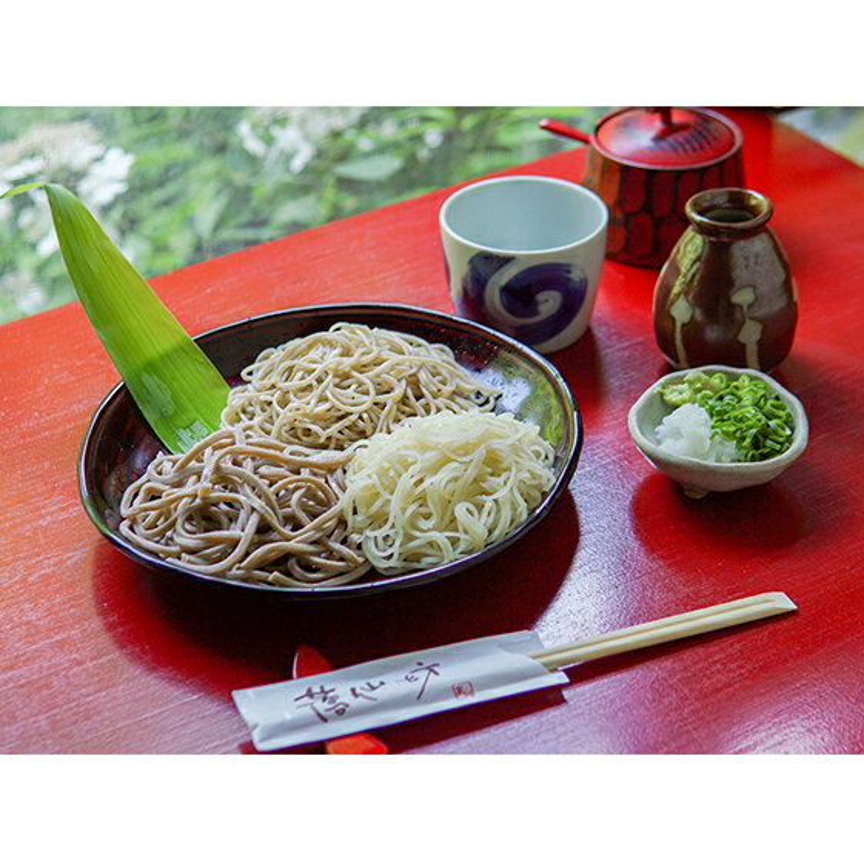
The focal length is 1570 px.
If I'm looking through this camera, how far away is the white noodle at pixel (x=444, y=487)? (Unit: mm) about 667 mm
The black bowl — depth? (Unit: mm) about 786 mm
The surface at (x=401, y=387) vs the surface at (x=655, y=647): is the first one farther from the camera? yes
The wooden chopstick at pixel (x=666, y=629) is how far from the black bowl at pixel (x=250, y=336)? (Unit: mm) about 271 mm
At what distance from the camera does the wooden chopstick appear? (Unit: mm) about 636 mm
